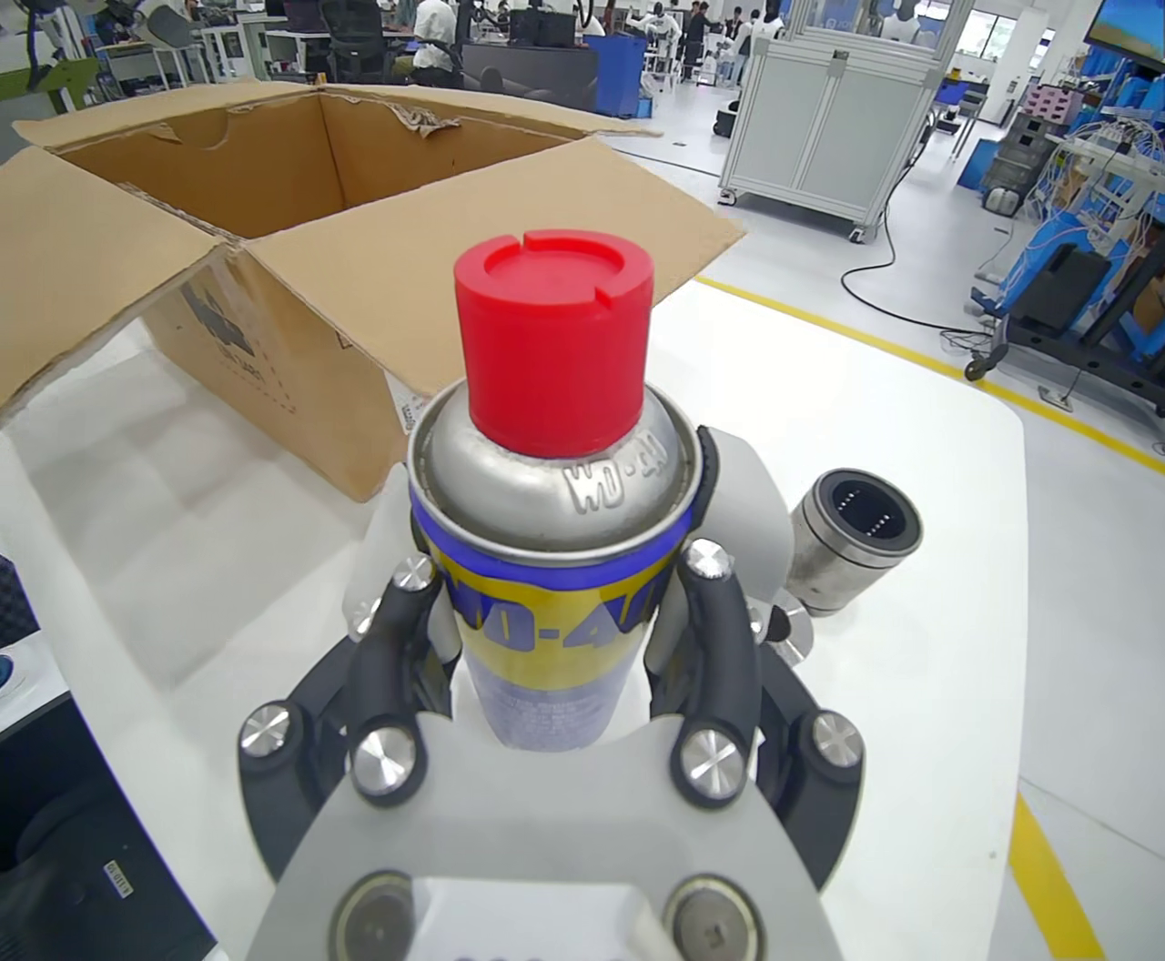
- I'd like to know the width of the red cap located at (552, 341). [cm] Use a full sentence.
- Edge to edge, the red cap located at (552, 341) spans 3.0 centimetres.
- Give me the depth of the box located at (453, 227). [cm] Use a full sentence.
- The estimated depth of the box located at (453, 227) from the camera is 18.2 centimetres.
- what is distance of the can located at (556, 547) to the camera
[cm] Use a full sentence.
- Seen from the camera, the can located at (556, 547) lies at a depth of 7.7 centimetres.
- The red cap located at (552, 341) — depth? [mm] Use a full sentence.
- The camera is separated from the red cap located at (552, 341) by 64 millimetres.
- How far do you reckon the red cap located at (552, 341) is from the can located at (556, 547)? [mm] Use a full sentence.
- Between the red cap located at (552, 341) and the can located at (556, 547), the distance is 35 millimetres.
